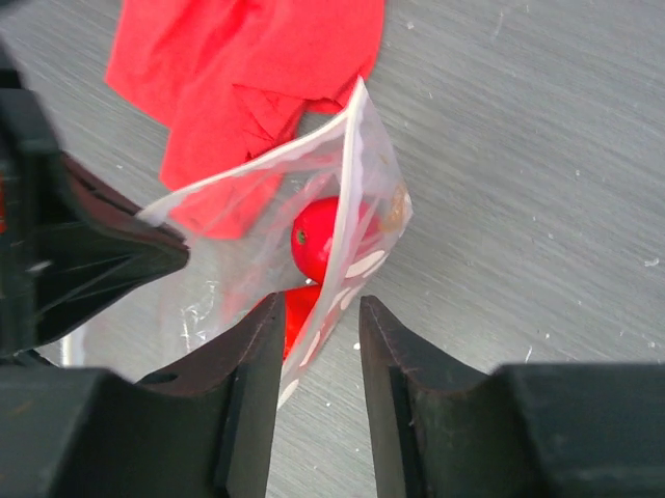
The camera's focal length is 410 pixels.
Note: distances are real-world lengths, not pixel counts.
Euclidean the point at <227, 266>–the point at <609, 253> = 0.360 m.
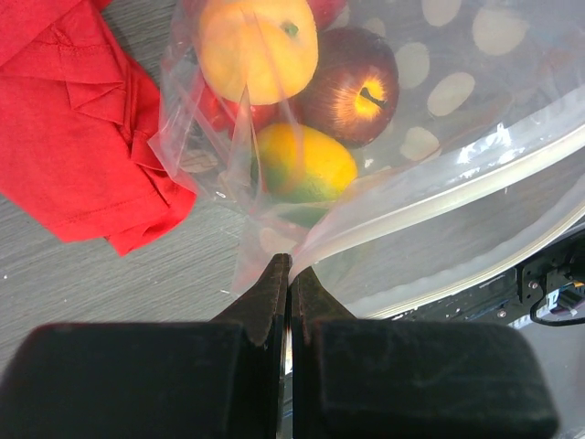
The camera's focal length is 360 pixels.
Euclidean the point at <35, 314>–the point at <89, 110> = 0.180 m.
